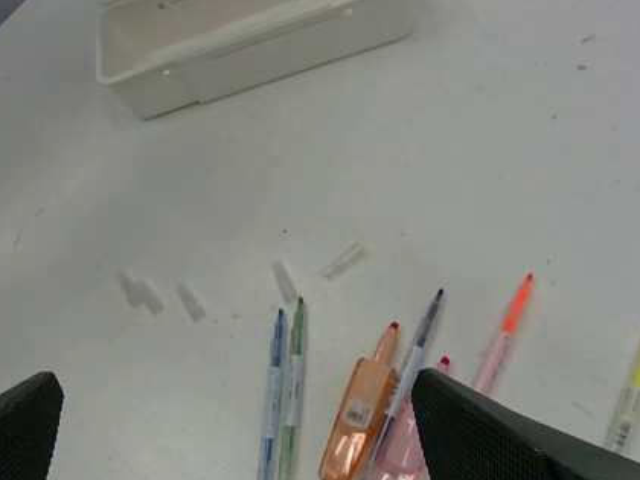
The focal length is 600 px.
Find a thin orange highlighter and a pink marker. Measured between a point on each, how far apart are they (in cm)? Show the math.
Thin orange highlighter: at (374, 377), depth ≈ 38.1 cm
Pink marker: at (401, 464), depth ≈ 35.6 cm
Offset in the image plane ≈ 5.0 cm
Depth offset = 38.1 − 35.6 = 2.5 cm
Distance = √(offset in the image plane² + depth offset²) = √(5.0² + 2.5²) = 5.6 cm
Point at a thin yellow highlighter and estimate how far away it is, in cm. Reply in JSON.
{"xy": [628, 410], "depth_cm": 33.3}
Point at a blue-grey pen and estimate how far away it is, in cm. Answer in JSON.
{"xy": [276, 380], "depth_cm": 40.6}
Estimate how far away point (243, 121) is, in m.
0.513
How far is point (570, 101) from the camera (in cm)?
42.5
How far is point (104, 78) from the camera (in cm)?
49.9
